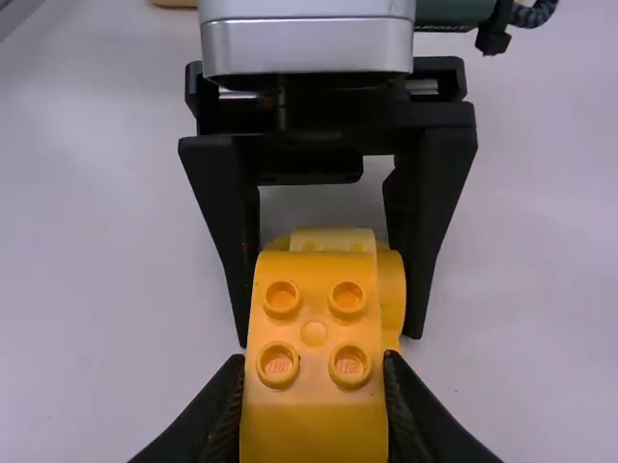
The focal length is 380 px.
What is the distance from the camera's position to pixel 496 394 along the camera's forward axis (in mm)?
144

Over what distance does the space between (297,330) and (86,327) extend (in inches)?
4.55

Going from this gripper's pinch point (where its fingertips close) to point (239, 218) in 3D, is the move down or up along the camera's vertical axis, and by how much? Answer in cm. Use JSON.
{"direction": "up", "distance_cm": 4.1}

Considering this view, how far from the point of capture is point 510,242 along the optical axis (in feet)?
0.626

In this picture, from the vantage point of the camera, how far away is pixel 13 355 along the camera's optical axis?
0.151 m

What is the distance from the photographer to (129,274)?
175 mm

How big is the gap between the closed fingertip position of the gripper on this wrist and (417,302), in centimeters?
6.2

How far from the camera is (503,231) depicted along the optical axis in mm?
195

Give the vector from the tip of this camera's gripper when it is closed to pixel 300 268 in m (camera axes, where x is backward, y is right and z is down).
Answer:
(-0.004, -0.003, -0.026)

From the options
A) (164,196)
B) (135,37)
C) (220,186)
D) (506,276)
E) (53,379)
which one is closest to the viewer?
(220,186)

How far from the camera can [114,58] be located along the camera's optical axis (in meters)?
0.301

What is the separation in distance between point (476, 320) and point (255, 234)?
0.102 m

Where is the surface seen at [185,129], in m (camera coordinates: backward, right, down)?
(-0.243, -0.080, -0.069)

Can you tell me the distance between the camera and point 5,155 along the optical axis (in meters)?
0.226

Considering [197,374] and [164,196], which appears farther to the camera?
[164,196]

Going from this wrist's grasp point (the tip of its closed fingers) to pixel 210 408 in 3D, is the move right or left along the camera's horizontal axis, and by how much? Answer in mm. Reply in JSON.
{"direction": "left", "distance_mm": 18}

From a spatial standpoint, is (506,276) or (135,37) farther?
(135,37)

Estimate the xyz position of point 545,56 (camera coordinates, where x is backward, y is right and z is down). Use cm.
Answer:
(-31.6, 19.8, -15.2)

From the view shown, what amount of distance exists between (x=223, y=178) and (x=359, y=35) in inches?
2.59

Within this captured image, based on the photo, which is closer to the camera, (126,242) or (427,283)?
(427,283)

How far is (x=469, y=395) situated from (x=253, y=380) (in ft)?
0.324

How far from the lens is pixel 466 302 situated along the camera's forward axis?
0.169 metres

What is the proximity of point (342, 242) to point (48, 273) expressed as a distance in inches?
5.73

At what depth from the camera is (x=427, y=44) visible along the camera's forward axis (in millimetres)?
322

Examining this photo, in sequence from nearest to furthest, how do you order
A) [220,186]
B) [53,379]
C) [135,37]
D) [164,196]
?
[220,186] → [53,379] → [164,196] → [135,37]

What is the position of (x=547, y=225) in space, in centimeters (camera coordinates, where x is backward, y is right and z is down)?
(-19.8, 12.5, -0.6)
